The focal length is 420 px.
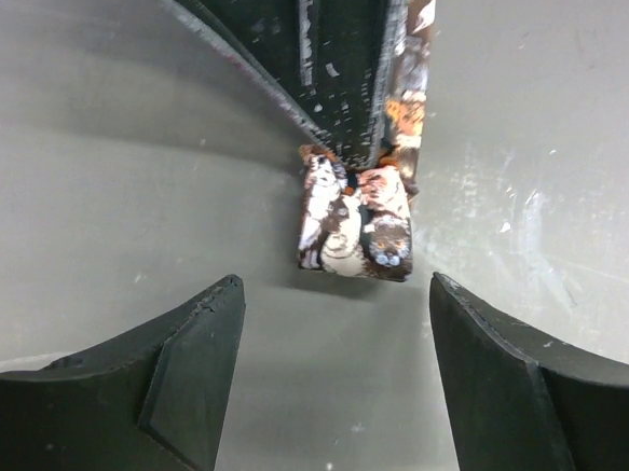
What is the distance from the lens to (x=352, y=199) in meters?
0.133

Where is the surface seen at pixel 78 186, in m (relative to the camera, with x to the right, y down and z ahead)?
(-0.086, -0.018, 0.155)

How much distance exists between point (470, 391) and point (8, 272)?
0.512 ft

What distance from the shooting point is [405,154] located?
0.133 m

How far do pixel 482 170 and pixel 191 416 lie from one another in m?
0.133

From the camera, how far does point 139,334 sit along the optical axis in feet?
0.308

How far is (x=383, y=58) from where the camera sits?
4.05 inches

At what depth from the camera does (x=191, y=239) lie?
155mm

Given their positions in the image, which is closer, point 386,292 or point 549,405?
point 549,405

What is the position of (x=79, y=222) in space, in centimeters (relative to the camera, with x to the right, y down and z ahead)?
(-8.5, -0.5, 15.4)

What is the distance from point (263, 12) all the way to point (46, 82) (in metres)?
0.107

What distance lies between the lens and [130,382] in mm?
71

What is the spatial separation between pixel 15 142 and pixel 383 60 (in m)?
0.137

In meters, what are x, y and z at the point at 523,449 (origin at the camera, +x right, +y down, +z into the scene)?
(0.037, 0.038, 0.072)

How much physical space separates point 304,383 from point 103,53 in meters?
0.144

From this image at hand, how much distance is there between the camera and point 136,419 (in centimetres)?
7.3

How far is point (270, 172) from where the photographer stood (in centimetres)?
15.9

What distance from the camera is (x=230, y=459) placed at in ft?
0.487

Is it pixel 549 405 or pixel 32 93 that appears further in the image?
pixel 32 93

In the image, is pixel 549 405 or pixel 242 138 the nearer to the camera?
pixel 549 405

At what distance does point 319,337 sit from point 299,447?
0.039 metres
